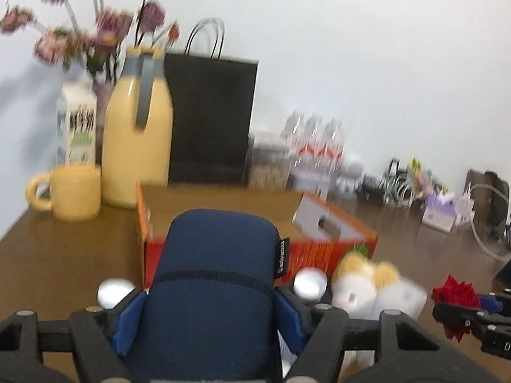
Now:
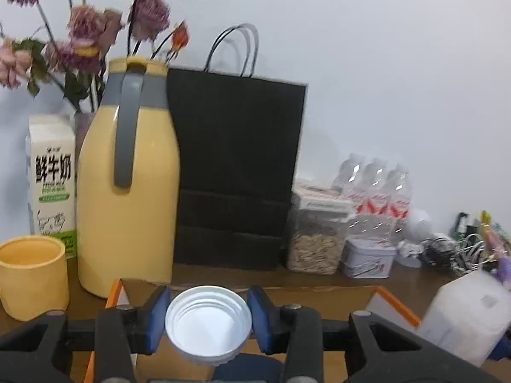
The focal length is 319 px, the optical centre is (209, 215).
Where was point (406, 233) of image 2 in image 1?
[341, 171]
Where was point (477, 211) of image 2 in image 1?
[408, 159]
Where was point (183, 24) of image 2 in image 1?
[175, 24]
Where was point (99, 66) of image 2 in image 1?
[116, 51]
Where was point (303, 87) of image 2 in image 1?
[256, 64]
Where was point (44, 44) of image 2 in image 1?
[69, 32]
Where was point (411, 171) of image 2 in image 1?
[344, 124]
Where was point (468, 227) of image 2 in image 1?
[398, 171]
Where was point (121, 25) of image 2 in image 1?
[132, 23]
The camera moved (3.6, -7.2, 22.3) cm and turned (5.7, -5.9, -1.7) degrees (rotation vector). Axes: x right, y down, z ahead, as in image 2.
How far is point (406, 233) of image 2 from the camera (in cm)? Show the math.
In image 1: (341, 171)
Lens distortion: too large to triangulate
Estimated depth ≈ 63.7 cm
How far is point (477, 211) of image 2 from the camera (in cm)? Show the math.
In image 1: (408, 159)
Lens distortion: too large to triangulate
Estimated depth ≈ 68.1 cm
